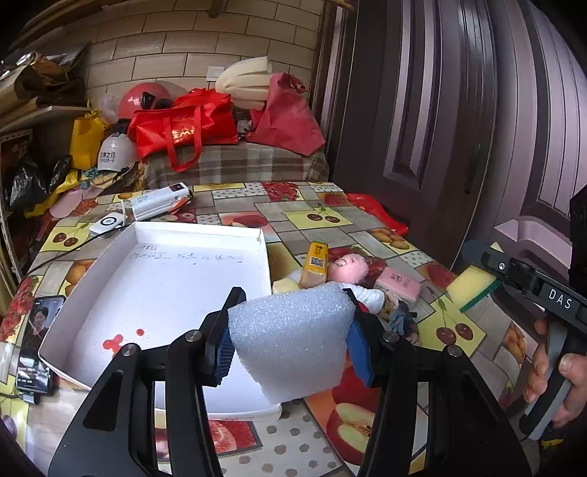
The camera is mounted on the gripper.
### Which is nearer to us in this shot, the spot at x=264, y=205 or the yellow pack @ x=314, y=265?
The yellow pack @ x=314, y=265.

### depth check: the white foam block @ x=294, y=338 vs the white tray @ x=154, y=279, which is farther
The white tray.

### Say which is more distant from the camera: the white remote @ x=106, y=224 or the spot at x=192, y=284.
The white remote @ x=106, y=224.

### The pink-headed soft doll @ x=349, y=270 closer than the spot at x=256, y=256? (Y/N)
Y.

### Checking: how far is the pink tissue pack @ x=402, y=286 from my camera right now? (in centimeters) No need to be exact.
~32 centimeters.

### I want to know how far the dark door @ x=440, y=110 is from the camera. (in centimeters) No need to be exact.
~59 centimeters.

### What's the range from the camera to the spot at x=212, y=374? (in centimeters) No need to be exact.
~6 centimeters.

